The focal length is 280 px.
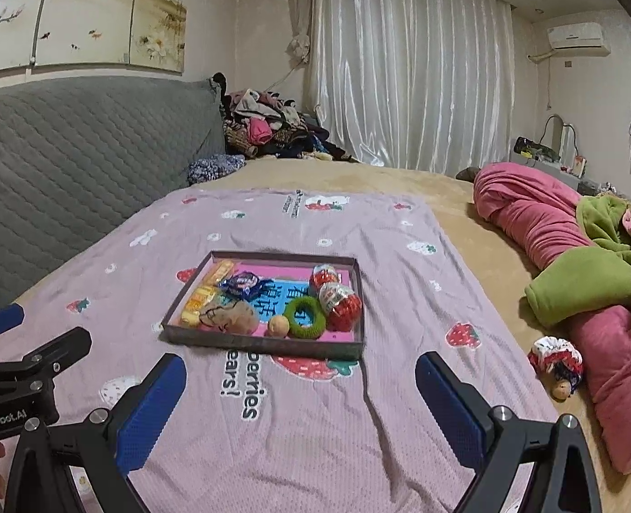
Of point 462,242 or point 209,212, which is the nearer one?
point 462,242

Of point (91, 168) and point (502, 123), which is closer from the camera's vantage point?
point (91, 168)

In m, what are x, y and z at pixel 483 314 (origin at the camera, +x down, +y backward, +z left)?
(0.102, -0.440, -0.312)

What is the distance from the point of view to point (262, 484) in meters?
0.20

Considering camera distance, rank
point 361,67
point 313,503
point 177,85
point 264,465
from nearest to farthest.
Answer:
point 313,503 < point 264,465 < point 177,85 < point 361,67

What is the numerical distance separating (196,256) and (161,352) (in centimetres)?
28.2

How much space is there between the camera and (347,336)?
398 mm

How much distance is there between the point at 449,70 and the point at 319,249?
2.68 metres

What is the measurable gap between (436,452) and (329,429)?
4.86 inches

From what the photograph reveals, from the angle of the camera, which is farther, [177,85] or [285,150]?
[285,150]

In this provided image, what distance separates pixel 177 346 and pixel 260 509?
10.77 inches

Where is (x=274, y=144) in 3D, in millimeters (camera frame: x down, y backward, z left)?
(-787, -1821, 275)

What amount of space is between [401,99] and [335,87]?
62.4cm

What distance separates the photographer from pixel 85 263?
20.49 inches

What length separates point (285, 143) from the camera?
6.075ft

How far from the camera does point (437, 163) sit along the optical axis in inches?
99.55

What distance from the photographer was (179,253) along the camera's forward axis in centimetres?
59.6

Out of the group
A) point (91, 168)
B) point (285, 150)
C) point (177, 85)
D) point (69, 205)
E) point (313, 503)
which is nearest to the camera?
point (313, 503)

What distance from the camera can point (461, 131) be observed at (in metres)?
2.36

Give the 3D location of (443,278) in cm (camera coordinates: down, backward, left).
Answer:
(4.2, -53.6, -26.6)

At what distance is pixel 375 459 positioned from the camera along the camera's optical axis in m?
0.23

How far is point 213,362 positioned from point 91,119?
35.92 inches

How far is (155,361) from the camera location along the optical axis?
0.33 m
